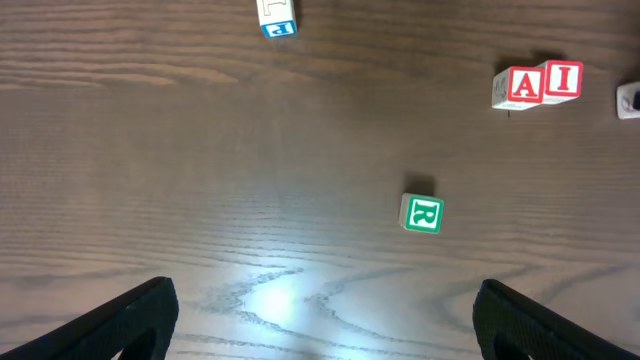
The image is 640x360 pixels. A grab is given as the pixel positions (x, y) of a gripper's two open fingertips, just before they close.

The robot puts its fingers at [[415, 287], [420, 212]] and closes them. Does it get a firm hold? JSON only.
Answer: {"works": false, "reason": "finger_hits_object"}

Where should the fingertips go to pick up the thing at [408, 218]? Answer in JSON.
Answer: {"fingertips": [[389, 207], [445, 213]]}

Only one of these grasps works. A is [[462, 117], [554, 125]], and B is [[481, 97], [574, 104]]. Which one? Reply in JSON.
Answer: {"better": "B", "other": "slips"}

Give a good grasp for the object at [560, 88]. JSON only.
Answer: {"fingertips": [[528, 56], [528, 121]]}

